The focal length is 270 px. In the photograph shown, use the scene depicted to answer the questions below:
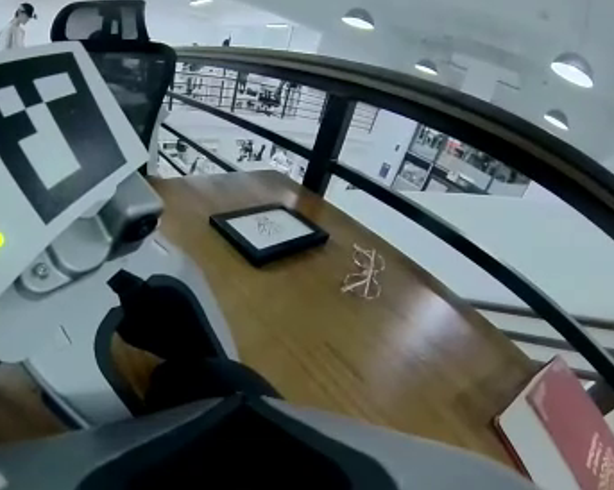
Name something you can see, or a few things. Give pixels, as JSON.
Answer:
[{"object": "case", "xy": [183, 356]}, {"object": "dark railing", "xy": [548, 160]}]

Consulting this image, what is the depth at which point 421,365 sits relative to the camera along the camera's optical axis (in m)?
0.286

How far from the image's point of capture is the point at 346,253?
43.1 cm

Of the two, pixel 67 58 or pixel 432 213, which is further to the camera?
pixel 432 213

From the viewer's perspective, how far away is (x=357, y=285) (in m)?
0.366

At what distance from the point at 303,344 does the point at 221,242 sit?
18.0 centimetres

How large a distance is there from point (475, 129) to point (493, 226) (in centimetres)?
148.9

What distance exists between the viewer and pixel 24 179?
6.1 centimetres

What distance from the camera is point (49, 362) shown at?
75 mm

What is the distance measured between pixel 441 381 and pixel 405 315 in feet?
0.315

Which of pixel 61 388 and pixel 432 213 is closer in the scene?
pixel 61 388

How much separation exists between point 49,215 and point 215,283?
22.4 centimetres

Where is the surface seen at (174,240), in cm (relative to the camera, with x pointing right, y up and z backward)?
(-17.2, 0.8, -32.4)

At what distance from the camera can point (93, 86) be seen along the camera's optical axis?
0.093 meters

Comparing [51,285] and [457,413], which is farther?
[457,413]

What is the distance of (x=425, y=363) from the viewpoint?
0.291 metres

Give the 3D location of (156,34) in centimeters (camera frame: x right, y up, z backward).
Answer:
(-227.2, 357.9, -341.2)

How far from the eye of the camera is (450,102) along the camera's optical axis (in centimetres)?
43.4
